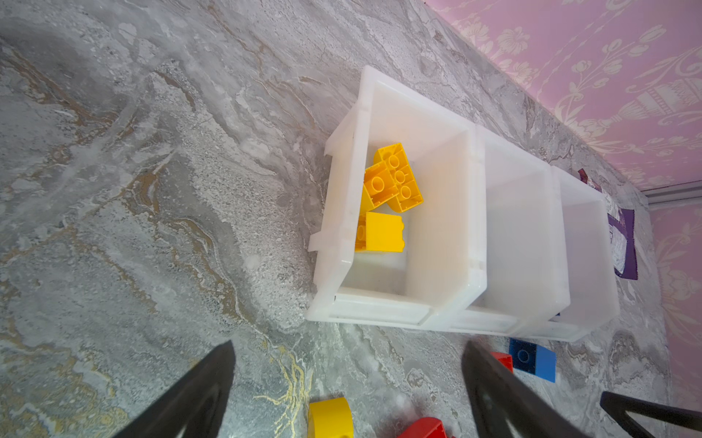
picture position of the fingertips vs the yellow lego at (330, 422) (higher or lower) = higher
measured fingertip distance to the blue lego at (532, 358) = 0.311 m
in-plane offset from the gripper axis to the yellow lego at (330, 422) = left: 0.013 m, then down: 0.134 m
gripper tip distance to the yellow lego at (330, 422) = 0.141 m
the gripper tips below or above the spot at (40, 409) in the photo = above
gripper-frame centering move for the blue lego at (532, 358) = right: 0.219 m, then down: 0.183 m
